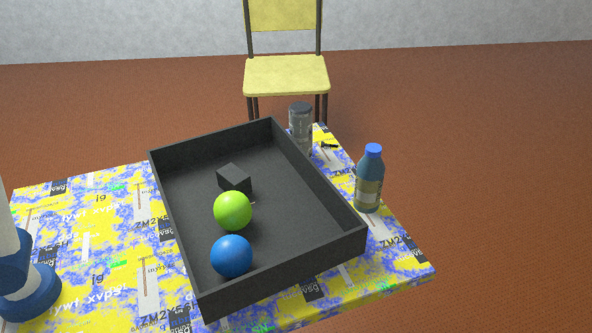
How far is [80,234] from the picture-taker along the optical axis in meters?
0.756

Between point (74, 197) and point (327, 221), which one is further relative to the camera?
point (74, 197)

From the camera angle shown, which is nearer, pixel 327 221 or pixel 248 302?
pixel 248 302

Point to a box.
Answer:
[234, 179]

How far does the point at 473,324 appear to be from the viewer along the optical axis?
4.740 feet

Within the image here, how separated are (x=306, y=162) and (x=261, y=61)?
4.882 ft

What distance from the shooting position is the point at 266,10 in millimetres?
2036

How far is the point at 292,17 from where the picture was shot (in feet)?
6.773

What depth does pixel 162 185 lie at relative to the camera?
0.855 metres

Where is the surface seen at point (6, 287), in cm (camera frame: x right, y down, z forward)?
(-42.7, 17.9, 57.3)

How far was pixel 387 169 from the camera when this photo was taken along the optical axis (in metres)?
2.134

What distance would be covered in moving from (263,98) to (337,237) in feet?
7.261

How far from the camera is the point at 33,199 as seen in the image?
83.6cm

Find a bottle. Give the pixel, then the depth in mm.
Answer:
(369, 180), 724 mm

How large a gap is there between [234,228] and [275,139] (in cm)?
30.2

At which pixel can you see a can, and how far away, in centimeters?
(301, 125), 85.0 centimeters

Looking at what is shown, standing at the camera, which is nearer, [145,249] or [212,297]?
[212,297]

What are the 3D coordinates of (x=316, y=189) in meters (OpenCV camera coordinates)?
(0.043, 0.047, 0.805)

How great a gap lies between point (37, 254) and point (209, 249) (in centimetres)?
32.1

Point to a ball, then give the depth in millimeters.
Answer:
(231, 256), 628 millimeters

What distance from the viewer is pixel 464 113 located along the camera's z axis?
2546 millimetres
